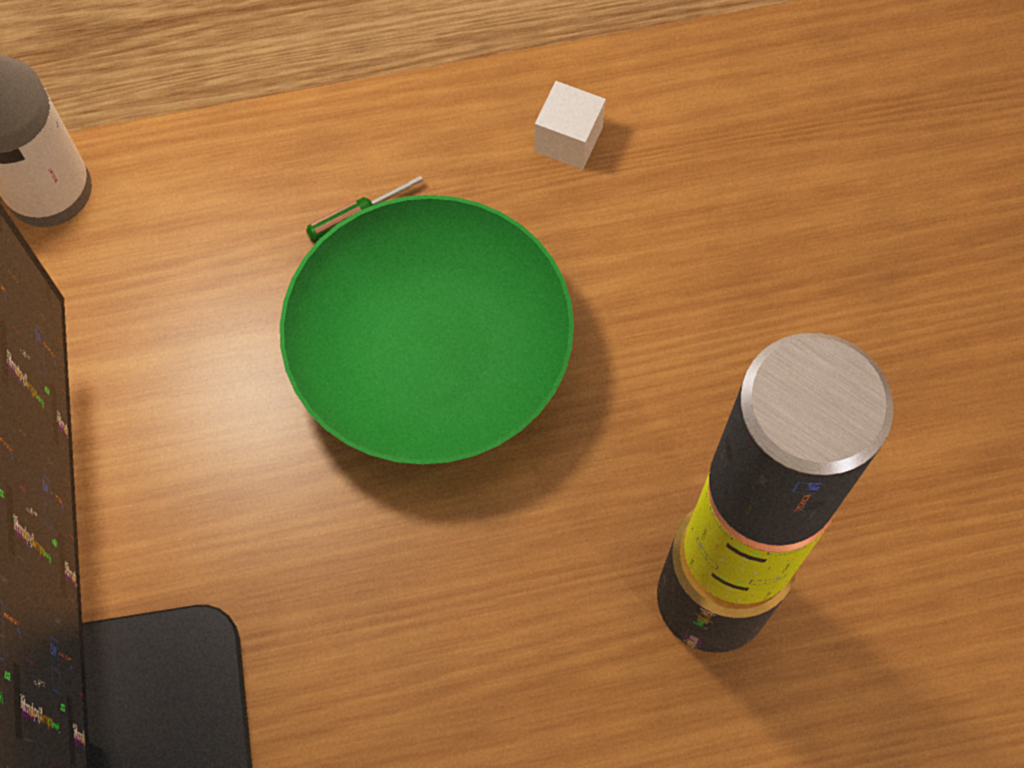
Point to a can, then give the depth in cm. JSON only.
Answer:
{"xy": [799, 437], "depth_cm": 62.8}

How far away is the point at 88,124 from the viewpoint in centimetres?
211.4

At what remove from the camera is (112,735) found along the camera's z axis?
3.020 feet

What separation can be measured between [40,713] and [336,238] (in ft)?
1.273

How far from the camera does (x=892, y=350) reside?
1028 mm

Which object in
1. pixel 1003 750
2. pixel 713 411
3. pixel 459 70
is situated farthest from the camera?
pixel 459 70

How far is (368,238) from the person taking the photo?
1.027 m

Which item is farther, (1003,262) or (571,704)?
(1003,262)

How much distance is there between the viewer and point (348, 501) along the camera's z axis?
98.7 centimetres

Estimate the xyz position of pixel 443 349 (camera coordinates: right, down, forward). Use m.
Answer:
(-0.048, -0.024, 1.024)

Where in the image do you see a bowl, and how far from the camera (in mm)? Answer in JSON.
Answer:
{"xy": [426, 329], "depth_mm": 1030}

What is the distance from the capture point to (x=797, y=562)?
2.555 feet

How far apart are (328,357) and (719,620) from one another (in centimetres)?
32.8

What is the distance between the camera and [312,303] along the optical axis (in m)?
1.011

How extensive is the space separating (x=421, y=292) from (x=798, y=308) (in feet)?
0.876

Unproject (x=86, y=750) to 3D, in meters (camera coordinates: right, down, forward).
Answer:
(-0.245, 0.211, 0.845)

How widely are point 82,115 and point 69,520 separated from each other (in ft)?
4.491

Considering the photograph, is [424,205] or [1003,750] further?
[424,205]

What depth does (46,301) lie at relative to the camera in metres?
0.909
